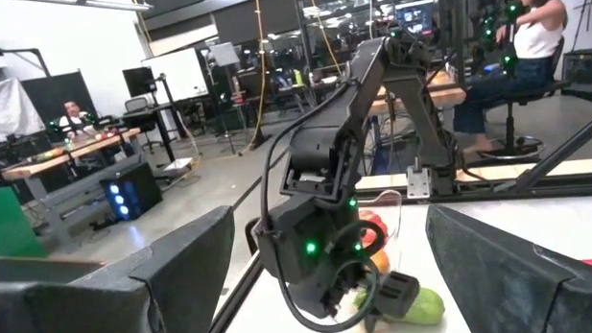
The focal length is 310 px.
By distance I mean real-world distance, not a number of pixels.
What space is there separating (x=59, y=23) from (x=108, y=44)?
617 mm

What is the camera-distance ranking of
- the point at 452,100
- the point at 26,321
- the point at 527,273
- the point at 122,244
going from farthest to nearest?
1. the point at 122,244
2. the point at 452,100
3. the point at 527,273
4. the point at 26,321

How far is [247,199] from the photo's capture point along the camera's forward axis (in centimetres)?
308.5

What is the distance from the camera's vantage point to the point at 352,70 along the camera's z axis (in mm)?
398

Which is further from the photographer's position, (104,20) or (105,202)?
(104,20)

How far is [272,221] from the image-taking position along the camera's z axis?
30.0 centimetres

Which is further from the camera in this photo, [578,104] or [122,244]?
[578,104]

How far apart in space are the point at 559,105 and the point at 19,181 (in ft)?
18.423

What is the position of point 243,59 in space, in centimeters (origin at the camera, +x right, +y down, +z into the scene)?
(-75.8, -154.8, 448.4)

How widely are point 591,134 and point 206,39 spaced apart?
487.2cm

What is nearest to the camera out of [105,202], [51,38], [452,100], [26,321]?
[26,321]

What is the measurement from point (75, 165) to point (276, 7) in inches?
124.04

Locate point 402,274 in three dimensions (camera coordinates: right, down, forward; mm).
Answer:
(129, 131, 371)

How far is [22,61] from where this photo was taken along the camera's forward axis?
381.4 cm

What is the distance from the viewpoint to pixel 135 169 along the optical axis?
10.624 feet

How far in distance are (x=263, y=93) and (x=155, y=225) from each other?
2.112 m

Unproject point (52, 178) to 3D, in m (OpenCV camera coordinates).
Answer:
(-2.262, 0.107, 2.894)

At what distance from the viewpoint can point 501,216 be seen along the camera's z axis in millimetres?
614

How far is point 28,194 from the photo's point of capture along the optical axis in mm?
2880

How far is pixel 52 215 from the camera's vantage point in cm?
279.9

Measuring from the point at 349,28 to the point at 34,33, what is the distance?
13.223 feet

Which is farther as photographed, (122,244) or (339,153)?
(122,244)

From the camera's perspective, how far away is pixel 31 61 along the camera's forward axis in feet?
12.718
